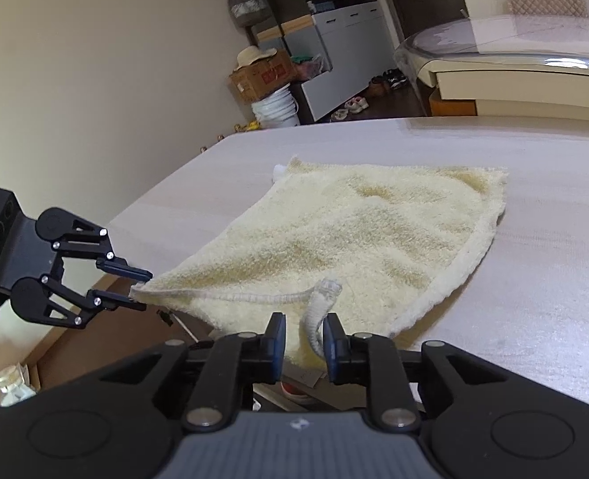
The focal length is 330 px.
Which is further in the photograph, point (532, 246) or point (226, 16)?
point (226, 16)

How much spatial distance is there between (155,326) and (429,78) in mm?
1401

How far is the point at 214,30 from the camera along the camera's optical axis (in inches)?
75.95

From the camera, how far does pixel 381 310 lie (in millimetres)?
175

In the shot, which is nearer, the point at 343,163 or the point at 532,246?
the point at 532,246

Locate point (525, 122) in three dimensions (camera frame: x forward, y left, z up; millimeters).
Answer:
(316, -285, 146)

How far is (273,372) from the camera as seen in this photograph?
91mm

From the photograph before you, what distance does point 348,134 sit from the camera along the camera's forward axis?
0.473 meters

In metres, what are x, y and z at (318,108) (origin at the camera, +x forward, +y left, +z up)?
(2.312, -0.173, 0.966)

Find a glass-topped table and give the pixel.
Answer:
(521, 50)

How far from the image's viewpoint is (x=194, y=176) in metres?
0.582

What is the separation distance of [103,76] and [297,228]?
6.237ft

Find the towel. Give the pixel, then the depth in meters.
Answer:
(344, 237), 0.248 meters

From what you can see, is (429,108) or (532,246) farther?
(429,108)

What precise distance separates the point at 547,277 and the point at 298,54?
2636 mm

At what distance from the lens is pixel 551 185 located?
21.8 cm

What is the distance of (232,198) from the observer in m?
0.434

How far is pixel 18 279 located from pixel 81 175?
5.444ft

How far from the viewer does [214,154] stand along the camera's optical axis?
2.146 ft
